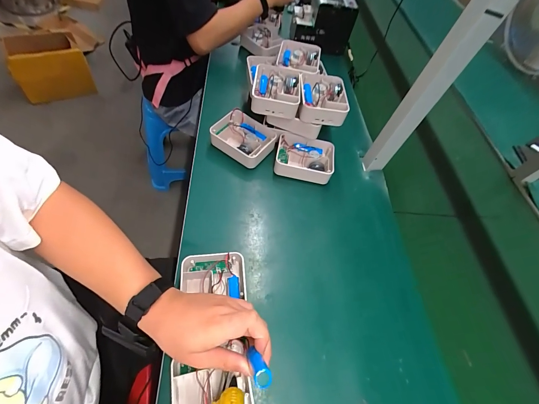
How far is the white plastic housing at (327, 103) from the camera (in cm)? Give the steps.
Edge pixels: (324, 74), (324, 125)
Actual size ≈ 11.5 cm
Apparent size = 125 - 74 = 51 px
Focal length ≈ 270 px
Depth = focal length * actual size / apparent size = 270 * 11.5 / 51 = 60.9 cm
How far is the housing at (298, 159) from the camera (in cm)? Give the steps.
Edge pixels: (276, 152), (334, 165)
Actual size ≈ 13.6 cm
Apparent size = sqrt((334 - 276)^2 + (165 - 152)^2) = 59 px
Depth = focal length * actual size / apparent size = 270 * 13.6 / 59 = 62.2 cm
